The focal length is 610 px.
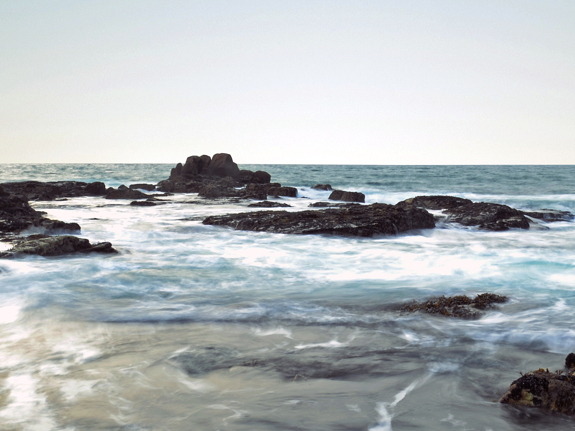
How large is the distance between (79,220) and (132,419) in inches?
870

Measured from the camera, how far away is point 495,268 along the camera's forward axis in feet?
51.9

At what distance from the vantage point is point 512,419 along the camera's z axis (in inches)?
260

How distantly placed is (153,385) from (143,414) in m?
0.92

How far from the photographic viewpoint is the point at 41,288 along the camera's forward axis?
13.8 m

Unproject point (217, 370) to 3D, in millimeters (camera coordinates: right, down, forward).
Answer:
(-928, 2073, 8587)

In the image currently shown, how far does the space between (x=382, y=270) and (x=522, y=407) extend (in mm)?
9055

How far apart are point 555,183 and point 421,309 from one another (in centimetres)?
5487

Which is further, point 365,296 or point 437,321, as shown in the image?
point 365,296

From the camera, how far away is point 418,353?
29.8ft

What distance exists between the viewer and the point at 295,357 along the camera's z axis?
29.8 ft

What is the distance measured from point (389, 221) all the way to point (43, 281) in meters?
11.9

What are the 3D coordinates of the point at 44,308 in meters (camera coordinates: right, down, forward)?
(-4.66, 1.75, 12.30)

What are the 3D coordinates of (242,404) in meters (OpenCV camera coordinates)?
(-0.50, 2.15, 7.32)

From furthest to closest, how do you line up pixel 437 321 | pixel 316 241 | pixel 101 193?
pixel 101 193 > pixel 316 241 > pixel 437 321

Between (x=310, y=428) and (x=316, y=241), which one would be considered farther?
(x=316, y=241)

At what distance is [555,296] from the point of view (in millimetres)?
12723

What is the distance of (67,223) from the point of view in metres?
22.7

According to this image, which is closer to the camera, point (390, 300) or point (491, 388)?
point (491, 388)

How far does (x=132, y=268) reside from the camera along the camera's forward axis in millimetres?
16157

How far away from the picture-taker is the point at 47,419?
709 cm

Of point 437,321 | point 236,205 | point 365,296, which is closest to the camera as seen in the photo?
point 437,321

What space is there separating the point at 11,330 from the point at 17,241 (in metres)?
7.47
